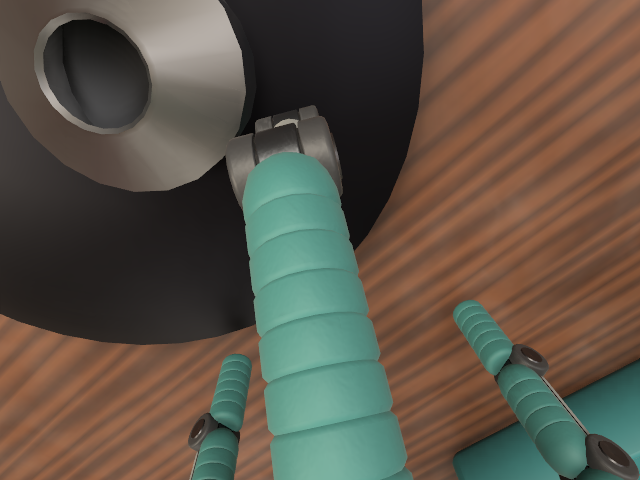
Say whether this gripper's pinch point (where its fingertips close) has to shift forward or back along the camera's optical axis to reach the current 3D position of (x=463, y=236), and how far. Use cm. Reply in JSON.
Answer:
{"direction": "forward", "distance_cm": 2.3}

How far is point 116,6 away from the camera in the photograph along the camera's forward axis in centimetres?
8.5

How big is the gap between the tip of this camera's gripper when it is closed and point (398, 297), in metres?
0.06

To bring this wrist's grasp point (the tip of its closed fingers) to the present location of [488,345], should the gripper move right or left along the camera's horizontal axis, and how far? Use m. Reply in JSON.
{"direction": "right", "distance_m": 0.066}

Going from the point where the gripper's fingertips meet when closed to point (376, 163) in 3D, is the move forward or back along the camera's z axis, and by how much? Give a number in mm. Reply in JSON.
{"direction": "back", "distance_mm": 20}

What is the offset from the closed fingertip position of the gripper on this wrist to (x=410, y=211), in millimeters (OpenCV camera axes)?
(40, -35, 15)

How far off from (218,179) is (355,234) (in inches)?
2.65

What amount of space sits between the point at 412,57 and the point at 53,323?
0.692ft

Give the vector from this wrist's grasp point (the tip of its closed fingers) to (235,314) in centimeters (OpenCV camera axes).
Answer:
(-5.1, 1.8, 1.0)

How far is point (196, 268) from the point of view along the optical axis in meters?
0.17

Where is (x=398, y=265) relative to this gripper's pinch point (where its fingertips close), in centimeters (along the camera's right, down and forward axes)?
(3.7, -0.6, 2.9)

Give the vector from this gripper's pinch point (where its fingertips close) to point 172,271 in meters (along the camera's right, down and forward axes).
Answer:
(-0.076, -0.006, -0.009)

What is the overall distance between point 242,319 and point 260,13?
13.8cm

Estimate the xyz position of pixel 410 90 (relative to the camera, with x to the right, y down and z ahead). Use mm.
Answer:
(37, -61, 146)

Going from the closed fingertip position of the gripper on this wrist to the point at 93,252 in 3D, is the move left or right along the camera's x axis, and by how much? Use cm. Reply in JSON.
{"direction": "left", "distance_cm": 10.8}

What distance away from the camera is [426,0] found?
0.489ft

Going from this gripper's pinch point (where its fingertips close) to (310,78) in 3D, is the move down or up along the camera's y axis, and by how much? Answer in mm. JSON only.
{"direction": "up", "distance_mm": 81}

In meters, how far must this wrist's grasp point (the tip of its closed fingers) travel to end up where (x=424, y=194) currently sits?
0.07

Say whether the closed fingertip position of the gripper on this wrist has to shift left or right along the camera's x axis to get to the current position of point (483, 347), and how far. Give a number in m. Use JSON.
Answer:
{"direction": "right", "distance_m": 0.065}

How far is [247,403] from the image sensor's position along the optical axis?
244mm
